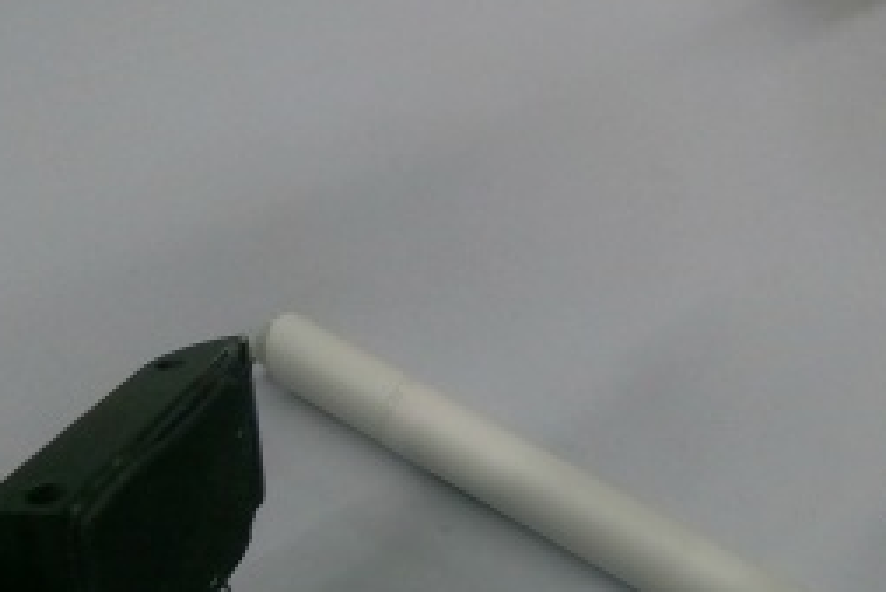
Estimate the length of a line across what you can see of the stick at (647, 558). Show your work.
True span ≈ 1.2 cm
Endpoints: (633, 585), (669, 521)
Apparent span = √((669 − 633)² + (585 − 521)²) = 73 px
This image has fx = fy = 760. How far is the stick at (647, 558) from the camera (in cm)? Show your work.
Depth = focal length × true span / apparent span = 760 × 1.2 / 73 = 12.5 cm
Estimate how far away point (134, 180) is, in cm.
16.7
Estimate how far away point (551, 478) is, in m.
0.126
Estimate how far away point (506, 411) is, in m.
0.144
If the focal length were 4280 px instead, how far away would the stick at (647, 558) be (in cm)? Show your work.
Depth = focal length × true span / apparent span = 4280 × 1.2 / 73 = 70.4 cm
